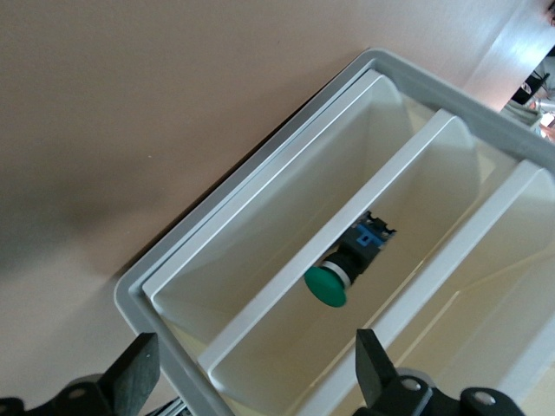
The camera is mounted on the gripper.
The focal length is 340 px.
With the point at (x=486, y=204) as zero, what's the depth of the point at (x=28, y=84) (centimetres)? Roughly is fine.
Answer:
About -10 cm
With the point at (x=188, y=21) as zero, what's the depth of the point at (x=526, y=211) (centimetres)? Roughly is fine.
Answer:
About 10 cm
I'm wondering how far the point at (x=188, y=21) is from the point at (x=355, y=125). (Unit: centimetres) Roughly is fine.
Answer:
About 17 cm
